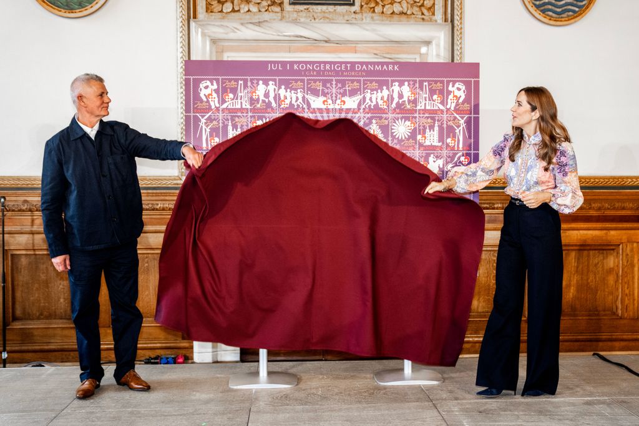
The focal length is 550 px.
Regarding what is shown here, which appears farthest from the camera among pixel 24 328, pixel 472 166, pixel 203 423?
pixel 24 328

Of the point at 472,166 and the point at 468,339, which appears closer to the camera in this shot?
the point at 472,166

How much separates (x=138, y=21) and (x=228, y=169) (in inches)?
46.8

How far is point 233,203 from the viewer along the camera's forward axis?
2.65 meters

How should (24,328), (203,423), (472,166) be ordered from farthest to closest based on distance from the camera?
1. (24,328)
2. (472,166)
3. (203,423)

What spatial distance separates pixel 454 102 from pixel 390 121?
0.36 m

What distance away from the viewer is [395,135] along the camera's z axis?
2.95 metres

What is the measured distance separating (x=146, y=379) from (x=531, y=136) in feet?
7.40

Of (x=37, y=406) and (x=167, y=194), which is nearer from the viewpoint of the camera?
(x=37, y=406)

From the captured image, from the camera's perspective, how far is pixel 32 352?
10.5 feet

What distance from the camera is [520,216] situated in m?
2.51

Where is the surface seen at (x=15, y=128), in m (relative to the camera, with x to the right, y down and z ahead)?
(-1.73, -0.48, 3.13)

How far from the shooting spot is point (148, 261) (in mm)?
3221

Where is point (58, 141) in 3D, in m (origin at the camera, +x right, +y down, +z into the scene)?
(-1.20, -0.33, 2.53)

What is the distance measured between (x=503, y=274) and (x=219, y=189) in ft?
4.57

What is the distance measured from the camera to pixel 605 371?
2.97 m

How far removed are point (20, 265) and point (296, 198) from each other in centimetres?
173

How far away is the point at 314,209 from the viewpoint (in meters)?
2.66

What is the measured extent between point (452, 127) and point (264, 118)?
1004 millimetres

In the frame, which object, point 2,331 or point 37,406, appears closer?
point 37,406

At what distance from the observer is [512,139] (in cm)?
260

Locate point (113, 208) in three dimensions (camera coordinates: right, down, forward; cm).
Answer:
(-96, -2, 257)

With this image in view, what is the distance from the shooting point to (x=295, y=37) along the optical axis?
319 centimetres
